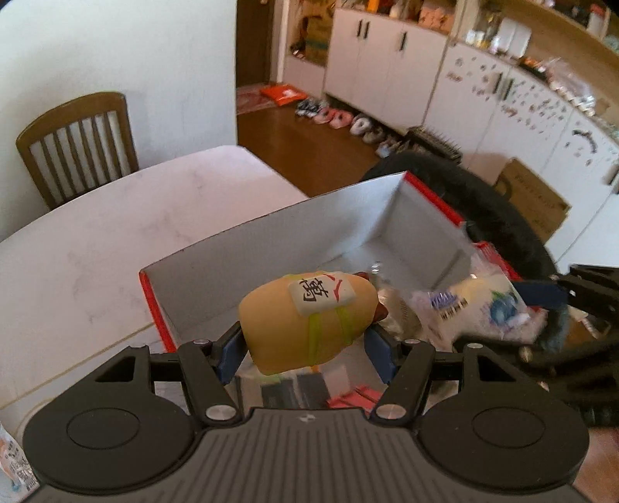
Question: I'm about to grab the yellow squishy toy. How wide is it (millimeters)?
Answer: 40 mm

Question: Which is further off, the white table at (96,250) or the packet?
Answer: the white table

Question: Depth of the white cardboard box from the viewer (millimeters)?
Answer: 247 mm

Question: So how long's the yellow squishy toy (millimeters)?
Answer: 57 mm

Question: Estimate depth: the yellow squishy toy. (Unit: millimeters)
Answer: 110 mm

